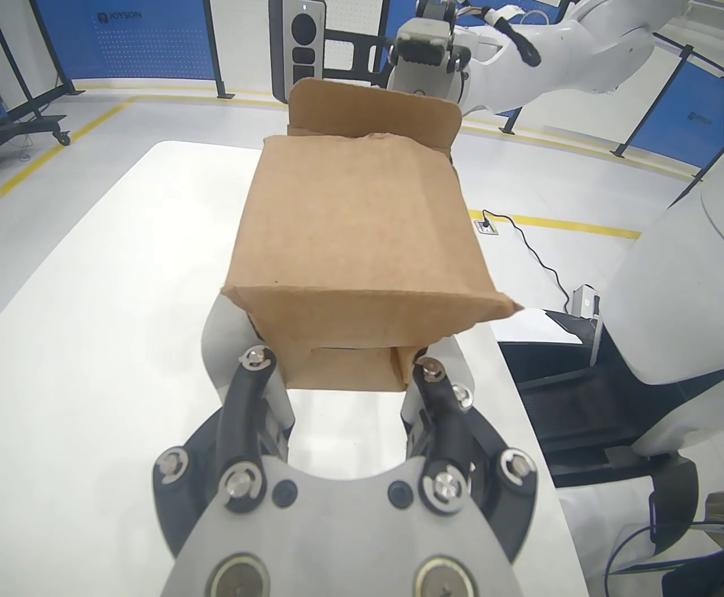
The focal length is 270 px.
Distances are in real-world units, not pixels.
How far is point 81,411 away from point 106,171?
6.612ft

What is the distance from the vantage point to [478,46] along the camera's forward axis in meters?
0.232

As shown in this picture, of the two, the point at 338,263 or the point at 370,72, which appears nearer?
the point at 338,263

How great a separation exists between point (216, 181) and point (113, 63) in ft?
10.736

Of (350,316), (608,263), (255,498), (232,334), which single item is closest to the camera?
(255,498)

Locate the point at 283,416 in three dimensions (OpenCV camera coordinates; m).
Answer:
(-0.023, 0.041, 0.097)

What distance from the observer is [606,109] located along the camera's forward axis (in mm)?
2556

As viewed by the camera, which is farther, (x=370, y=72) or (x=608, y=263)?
(x=608, y=263)

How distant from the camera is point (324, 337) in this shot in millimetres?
91

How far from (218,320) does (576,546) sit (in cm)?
67.3

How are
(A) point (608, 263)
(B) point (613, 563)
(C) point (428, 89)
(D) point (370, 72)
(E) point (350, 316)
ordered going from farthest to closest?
(A) point (608, 263) > (B) point (613, 563) > (D) point (370, 72) > (C) point (428, 89) > (E) point (350, 316)

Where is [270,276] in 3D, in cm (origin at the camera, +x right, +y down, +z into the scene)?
(-1.9, -0.7, 6.8)

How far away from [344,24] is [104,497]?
3133 mm

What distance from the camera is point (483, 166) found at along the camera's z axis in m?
2.187

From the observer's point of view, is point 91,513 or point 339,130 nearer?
point 339,130

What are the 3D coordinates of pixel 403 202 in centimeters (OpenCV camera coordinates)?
(1.8, -3.2, 8.5)

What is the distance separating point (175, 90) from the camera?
97.37 inches

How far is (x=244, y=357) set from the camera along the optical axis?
0.305ft

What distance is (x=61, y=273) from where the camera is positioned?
0.318 meters

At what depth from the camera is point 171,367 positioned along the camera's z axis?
26.8 centimetres

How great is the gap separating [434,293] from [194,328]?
0.301 metres

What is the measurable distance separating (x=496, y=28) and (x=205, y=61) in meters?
3.225

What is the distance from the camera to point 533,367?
26.11 inches
